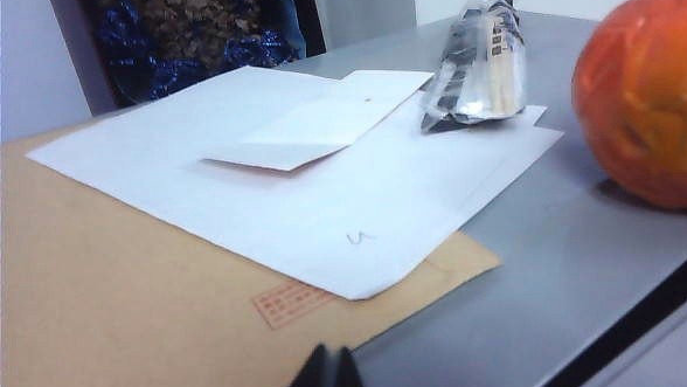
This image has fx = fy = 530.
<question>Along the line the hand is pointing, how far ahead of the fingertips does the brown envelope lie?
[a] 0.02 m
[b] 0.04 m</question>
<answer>b</answer>
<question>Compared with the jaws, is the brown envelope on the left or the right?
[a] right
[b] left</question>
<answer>b</answer>
